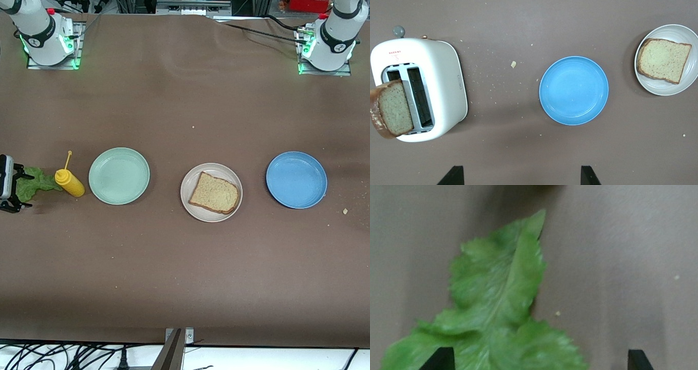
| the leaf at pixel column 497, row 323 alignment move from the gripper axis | Left by 1.0 inches, up by 0.7 inches |
